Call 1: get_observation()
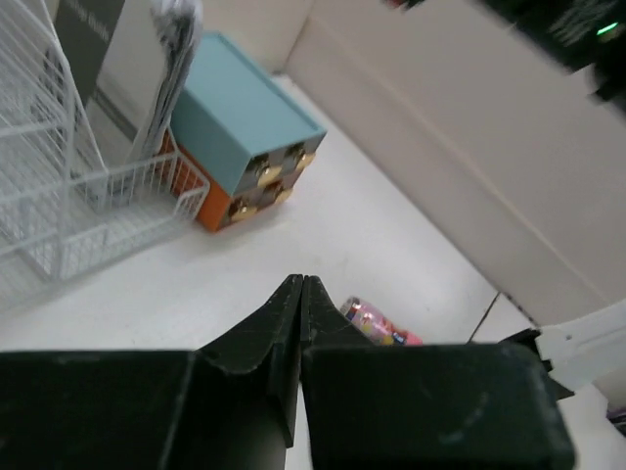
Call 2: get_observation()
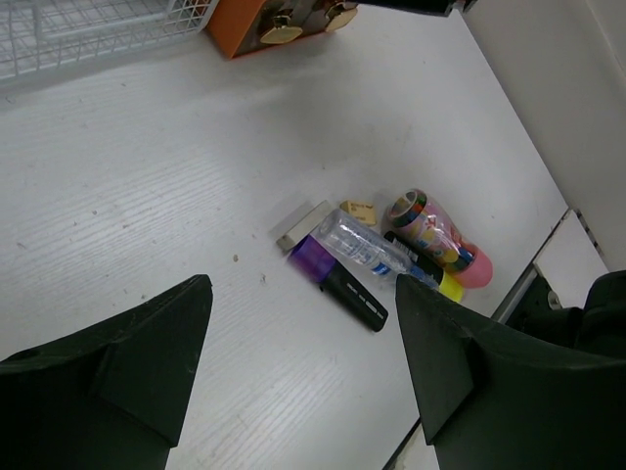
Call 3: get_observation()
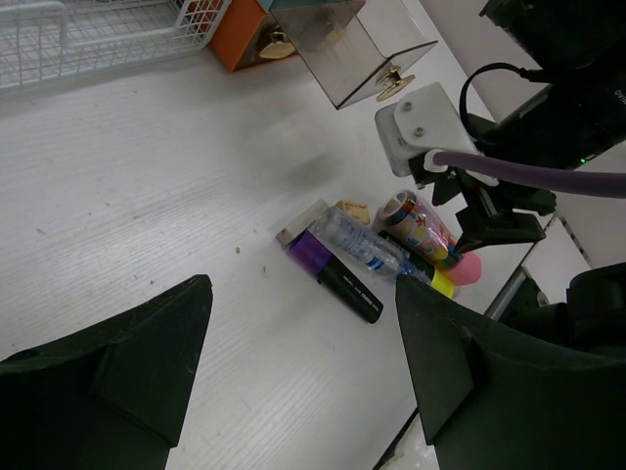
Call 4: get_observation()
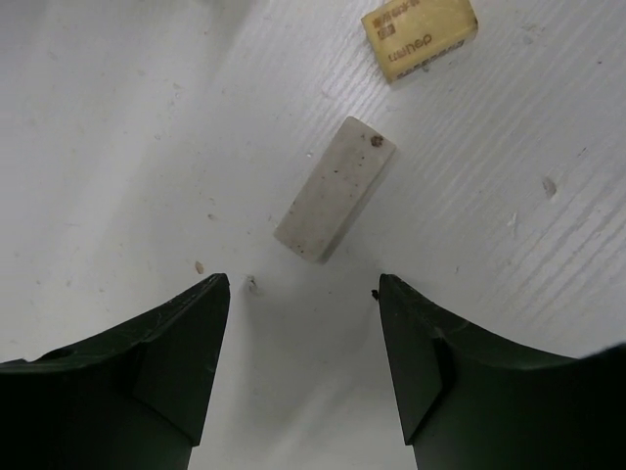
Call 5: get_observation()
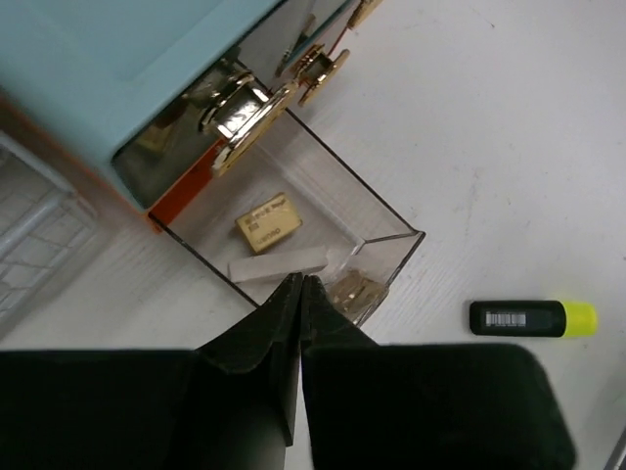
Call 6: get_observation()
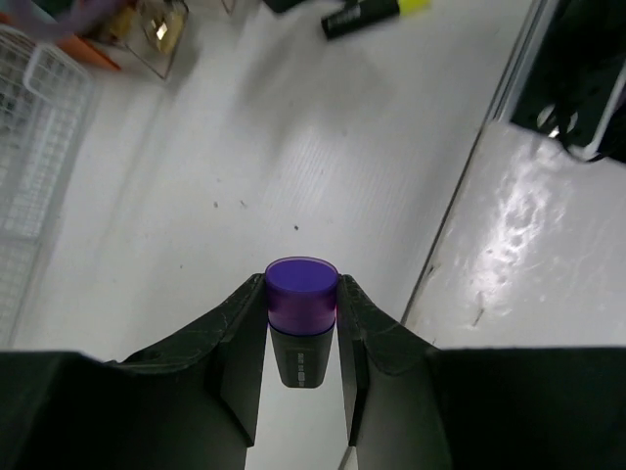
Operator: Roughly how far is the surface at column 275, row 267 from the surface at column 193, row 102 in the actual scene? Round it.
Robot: ~31 centimetres
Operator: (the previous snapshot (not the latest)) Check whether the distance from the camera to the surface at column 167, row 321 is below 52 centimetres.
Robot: yes
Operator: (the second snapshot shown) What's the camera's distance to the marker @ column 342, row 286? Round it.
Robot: ~32 centimetres
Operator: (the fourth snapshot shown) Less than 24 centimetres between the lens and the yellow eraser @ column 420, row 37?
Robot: yes
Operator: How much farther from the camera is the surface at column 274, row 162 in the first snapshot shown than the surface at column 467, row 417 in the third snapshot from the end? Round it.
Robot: 42 centimetres
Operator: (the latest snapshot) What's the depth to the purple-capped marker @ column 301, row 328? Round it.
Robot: ~14 centimetres
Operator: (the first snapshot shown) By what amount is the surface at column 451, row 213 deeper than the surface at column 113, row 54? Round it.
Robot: ~39 centimetres
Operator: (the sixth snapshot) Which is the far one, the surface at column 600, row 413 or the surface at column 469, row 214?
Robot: the surface at column 469, row 214
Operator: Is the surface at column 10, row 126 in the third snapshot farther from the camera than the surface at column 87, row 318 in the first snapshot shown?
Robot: no
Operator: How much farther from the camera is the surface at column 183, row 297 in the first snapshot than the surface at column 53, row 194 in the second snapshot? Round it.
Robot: 21 centimetres
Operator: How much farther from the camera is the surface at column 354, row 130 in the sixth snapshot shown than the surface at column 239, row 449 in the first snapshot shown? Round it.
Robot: 31 centimetres
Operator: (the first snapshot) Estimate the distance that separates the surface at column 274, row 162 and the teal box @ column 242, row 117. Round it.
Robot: ~7 centimetres
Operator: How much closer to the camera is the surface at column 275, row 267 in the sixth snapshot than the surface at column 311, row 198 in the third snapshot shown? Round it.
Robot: 23 centimetres
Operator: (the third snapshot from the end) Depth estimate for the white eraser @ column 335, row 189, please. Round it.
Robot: ~15 centimetres
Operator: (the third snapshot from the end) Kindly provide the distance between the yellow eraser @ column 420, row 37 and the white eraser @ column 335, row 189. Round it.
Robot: ~6 centimetres
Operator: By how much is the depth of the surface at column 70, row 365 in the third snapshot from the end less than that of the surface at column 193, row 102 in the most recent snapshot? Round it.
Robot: 32 centimetres
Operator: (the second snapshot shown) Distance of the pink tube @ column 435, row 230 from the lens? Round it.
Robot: ~37 centimetres
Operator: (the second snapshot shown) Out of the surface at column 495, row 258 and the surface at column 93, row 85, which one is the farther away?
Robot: the surface at column 495, row 258
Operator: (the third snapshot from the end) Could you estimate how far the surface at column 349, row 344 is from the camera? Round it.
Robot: ~16 centimetres
